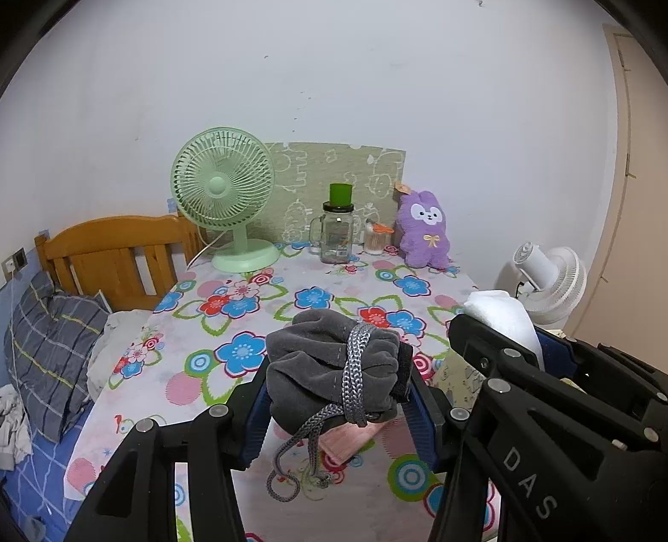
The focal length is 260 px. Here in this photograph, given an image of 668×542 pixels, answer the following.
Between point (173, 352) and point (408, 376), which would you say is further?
point (173, 352)

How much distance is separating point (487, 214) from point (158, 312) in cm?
93.7

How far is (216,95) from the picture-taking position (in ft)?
1.764

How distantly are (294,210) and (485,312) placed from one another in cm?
66.2

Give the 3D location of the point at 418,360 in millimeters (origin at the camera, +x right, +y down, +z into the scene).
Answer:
(125, 132, 358)

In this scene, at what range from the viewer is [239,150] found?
1.399ft

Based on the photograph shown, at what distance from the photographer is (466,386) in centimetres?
22.4

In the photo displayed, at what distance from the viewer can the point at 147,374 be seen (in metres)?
0.293

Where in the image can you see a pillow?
[53, 349]

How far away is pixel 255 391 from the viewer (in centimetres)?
8.5

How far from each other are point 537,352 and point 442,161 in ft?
2.320

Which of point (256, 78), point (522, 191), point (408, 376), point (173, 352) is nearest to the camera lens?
point (408, 376)

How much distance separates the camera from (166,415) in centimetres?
24.1

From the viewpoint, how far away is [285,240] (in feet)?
2.457

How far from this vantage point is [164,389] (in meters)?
0.276

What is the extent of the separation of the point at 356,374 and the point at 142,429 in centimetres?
7.6

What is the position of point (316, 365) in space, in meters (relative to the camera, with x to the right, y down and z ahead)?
(-0.006, 0.035, 0.093)

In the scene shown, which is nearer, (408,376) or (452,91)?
(408,376)

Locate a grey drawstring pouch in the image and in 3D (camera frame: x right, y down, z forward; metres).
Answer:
(334, 371), at (0.000, 0.036, 0.089)
